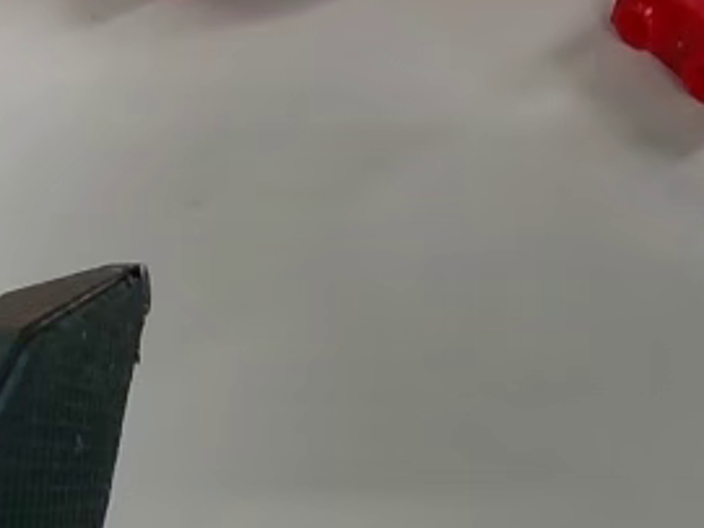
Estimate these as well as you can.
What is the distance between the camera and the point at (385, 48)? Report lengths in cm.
Approx. 18.5 cm
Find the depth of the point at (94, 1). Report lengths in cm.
Approx. 19.0 cm
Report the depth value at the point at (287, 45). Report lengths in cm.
Approx. 18.5 cm
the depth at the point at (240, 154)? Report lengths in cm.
Approx. 17.3 cm
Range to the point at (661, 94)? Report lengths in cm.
Approx. 18.0 cm
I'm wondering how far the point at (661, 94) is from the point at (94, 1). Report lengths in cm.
Approx. 10.5 cm
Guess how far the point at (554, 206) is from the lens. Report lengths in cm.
Approx. 16.9 cm
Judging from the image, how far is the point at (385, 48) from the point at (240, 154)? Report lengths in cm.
Approx. 3.5 cm
